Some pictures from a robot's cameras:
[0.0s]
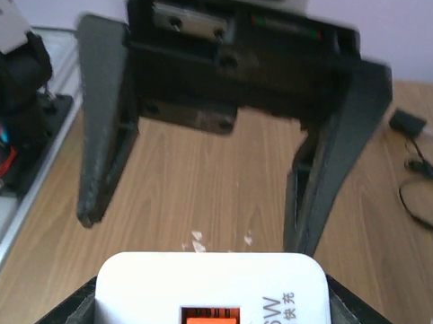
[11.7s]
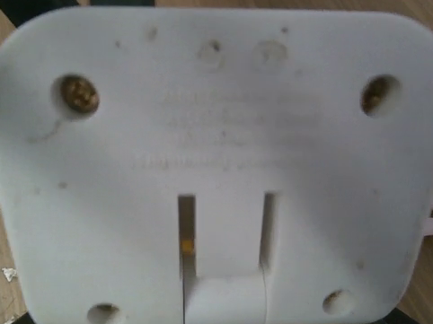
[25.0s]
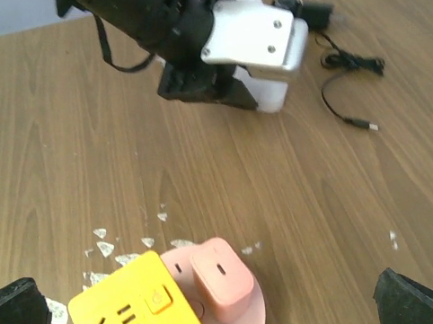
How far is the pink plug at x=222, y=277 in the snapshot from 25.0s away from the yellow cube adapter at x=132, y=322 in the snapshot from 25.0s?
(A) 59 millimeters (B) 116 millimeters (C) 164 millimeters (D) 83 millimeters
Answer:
A
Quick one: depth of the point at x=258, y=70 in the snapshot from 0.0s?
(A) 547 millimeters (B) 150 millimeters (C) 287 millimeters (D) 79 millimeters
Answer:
B
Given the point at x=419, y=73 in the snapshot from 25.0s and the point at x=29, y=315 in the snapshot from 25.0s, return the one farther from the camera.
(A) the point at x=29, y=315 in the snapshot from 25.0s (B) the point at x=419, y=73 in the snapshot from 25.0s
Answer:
B
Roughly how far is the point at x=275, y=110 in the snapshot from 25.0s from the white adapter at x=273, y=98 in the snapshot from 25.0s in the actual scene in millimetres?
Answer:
14 millimeters
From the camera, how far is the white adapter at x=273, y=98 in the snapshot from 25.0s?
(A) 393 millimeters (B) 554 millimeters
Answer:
A
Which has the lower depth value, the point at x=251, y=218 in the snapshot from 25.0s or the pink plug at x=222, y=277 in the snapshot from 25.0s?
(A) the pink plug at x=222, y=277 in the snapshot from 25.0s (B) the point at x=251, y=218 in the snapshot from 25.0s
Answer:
A
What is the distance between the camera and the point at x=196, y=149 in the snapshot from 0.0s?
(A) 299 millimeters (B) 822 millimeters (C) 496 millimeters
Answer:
C
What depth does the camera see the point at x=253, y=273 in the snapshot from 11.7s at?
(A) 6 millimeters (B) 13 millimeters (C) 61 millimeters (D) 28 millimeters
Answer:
C
